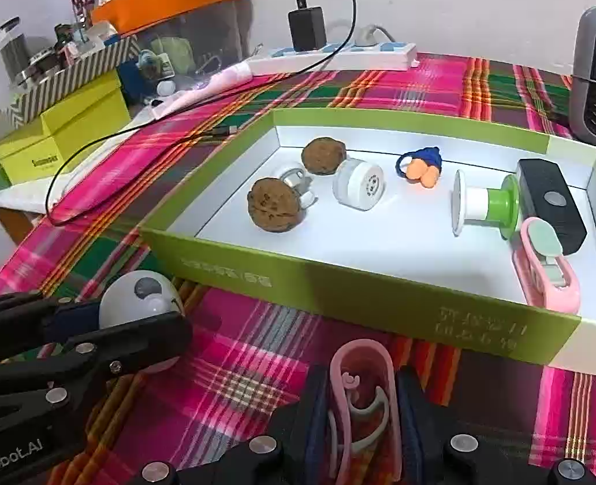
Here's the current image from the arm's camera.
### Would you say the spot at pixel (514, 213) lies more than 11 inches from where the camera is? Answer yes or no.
No.

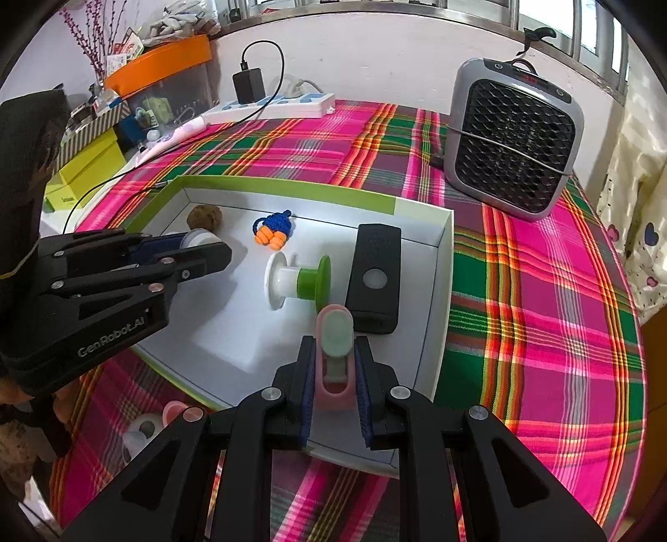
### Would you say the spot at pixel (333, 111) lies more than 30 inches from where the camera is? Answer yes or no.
No.

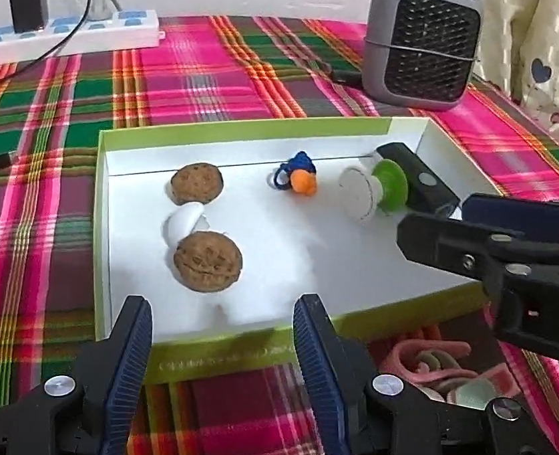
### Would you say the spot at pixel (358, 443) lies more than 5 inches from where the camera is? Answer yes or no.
No.

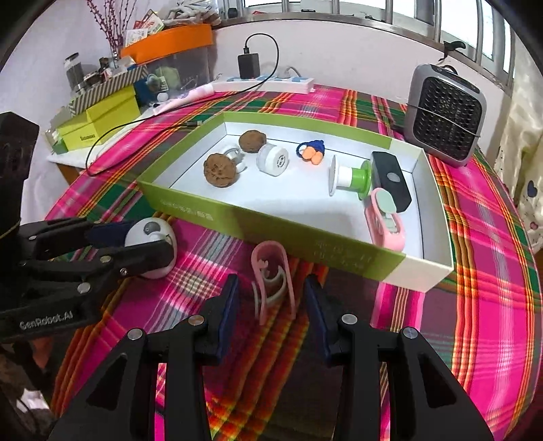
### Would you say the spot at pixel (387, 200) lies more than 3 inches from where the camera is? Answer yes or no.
Yes.

